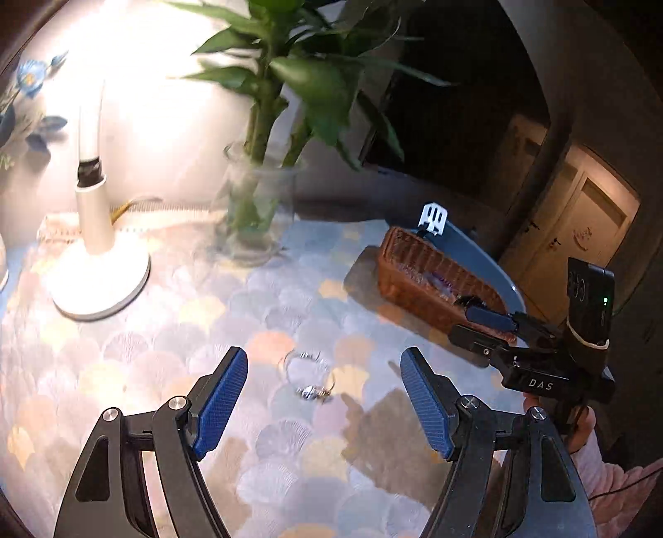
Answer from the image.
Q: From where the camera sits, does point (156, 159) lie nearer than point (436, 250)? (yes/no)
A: yes
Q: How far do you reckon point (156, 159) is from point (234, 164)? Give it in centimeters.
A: 17
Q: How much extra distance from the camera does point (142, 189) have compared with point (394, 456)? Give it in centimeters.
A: 10
